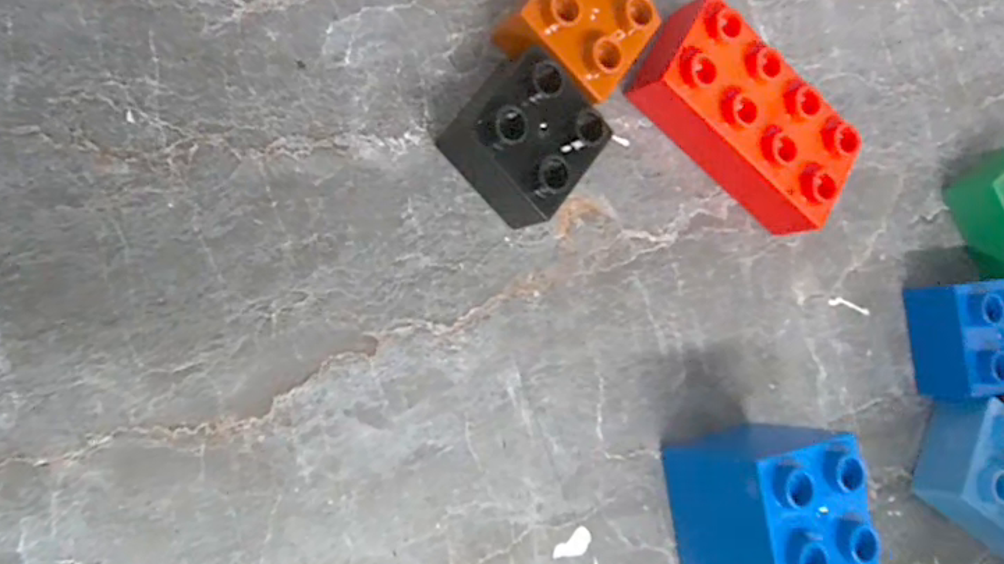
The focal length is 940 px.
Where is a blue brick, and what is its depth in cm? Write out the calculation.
Position in the image: (766, 485)
Opposite edges: (675, 530), (867, 493)
Span in pixels = √((867 − 675)² + (530 − 493)²) = 196 px
Actual span ≈ 4.9 cm
Distance = focal length × actual span / span in pixels = 940 × 4.9 / 196 = 23.5 cm
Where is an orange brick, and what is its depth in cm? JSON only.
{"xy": [581, 16], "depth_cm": 24.4}
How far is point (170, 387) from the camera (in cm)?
21.7
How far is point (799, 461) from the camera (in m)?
0.229
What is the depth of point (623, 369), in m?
0.259
